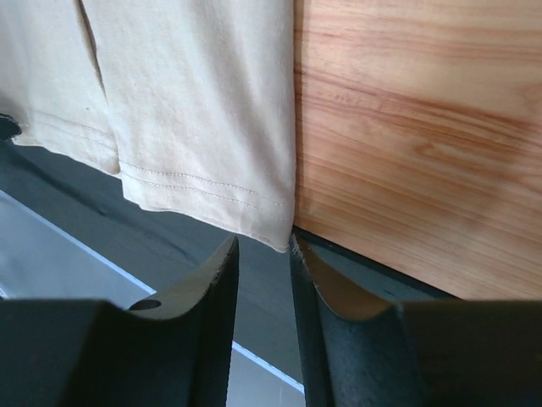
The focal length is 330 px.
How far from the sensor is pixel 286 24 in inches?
4.23

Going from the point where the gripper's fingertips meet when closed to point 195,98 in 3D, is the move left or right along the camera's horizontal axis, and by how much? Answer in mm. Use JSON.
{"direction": "left", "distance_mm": 30}

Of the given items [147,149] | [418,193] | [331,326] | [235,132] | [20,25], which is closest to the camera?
[331,326]

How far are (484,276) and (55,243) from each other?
37.2 centimetres

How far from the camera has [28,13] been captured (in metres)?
0.18

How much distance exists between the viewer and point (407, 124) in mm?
103

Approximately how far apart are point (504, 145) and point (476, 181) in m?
0.01

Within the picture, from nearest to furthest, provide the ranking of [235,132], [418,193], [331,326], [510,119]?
[331,326] < [510,119] < [418,193] < [235,132]

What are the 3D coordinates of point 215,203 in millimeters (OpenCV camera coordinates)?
(-25, 1, 157)

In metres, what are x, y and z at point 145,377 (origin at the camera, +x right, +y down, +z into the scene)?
(-0.016, 0.024, 0.043)

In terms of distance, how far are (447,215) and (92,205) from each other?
0.24 metres

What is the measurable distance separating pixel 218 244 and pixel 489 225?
5.08 inches

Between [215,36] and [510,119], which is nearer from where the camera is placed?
[510,119]

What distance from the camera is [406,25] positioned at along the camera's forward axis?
90mm

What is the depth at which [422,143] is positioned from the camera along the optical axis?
103 millimetres

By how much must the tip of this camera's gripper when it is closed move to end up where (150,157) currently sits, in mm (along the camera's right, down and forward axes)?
(-59, -43, 19)

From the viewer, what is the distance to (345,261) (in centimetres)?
14.3

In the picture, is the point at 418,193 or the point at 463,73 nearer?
the point at 463,73

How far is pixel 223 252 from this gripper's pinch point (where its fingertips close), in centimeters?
2.9

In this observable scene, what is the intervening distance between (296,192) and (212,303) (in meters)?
0.07

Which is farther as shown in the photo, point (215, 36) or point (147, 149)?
point (147, 149)

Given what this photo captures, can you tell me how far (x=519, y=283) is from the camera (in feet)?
0.35

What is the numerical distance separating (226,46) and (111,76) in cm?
7.7

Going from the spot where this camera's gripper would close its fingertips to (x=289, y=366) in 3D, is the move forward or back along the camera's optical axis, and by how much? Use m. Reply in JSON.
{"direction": "forward", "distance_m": 0.055}

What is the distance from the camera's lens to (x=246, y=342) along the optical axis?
0.22m

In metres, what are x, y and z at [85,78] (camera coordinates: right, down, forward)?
(-0.100, -0.068, 0.179)

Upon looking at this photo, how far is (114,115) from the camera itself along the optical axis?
0.17 metres
